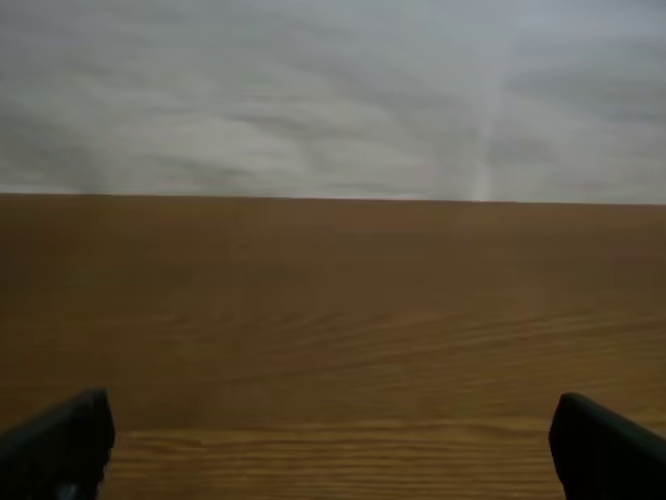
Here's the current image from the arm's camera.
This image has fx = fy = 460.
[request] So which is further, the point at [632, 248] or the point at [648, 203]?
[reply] The point at [648, 203].
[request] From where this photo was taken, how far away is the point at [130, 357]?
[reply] 354 mm.
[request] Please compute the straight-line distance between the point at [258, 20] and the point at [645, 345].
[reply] 523 mm.
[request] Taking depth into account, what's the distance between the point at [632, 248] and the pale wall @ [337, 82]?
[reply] 419 mm.
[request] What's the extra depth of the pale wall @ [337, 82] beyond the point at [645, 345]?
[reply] 176 mm.
